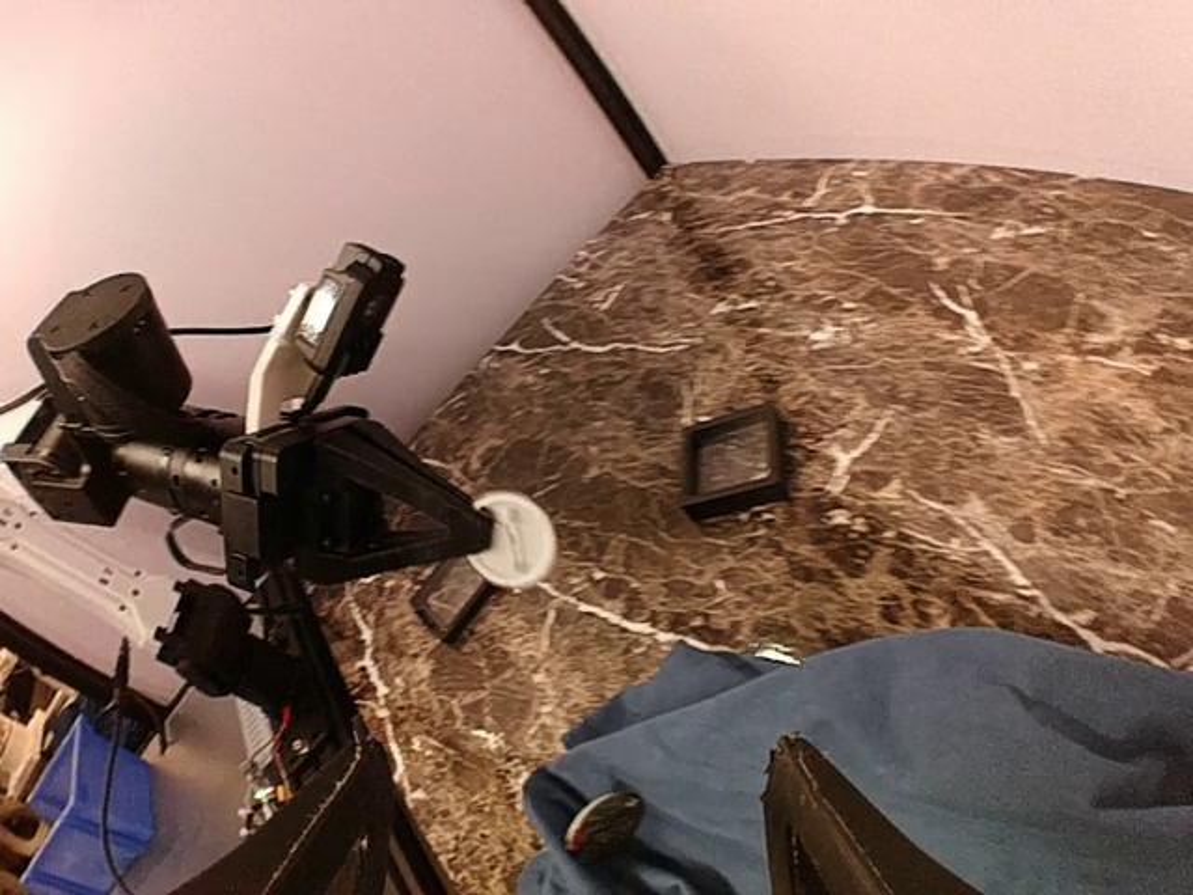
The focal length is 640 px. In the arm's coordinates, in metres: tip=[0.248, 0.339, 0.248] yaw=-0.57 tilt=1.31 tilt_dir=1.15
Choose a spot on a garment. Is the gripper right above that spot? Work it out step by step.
Garment: at (1029, 759)
Where the gripper would land: (843, 882)
Gap right in the image ≈ 0.086 m
Gap up in the image ≈ 0.012 m
Image right, in the arm's axes = (cos(yaw), sin(yaw)) = (cos(-0.57), sin(-0.57)) = (0.842, -0.540)
Image up, in the arm's axes = (-sin(yaw), cos(yaw)) = (0.540, 0.842)
Move = gap right * image right + gap up * image up = 0.086 * (0.842, -0.540) + 0.012 * (0.540, 0.842) = (0.079, -0.036) m
Target = tip + move = (0.248, 0.339) + (0.079, -0.036) = (0.327, 0.303) m
Length of the move = sqrt(0.079^2 + (-0.036)^2) = 0.087 m
Lined up (within 0.02 m)? 0.087 >= 0.02, so no
